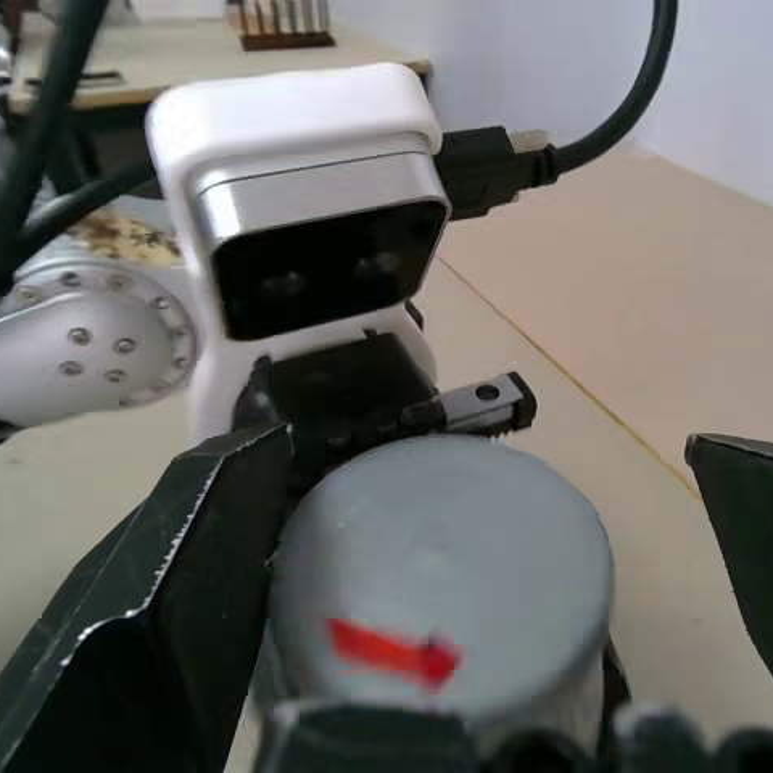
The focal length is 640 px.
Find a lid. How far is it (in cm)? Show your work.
Pixel: (440, 558)
Endpoints: (273, 569), (612, 606)
Span in the image = sqrt((612 - 273)^2 + (606 - 569)^2) = 341 px
Real span ≈ 4.6 cm
Distance from the camera = focal length * real span / span in the image = 640 * 4.6 / 341 = 8.6 cm
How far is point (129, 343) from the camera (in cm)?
18.3
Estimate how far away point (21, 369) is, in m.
0.178
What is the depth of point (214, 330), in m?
0.128
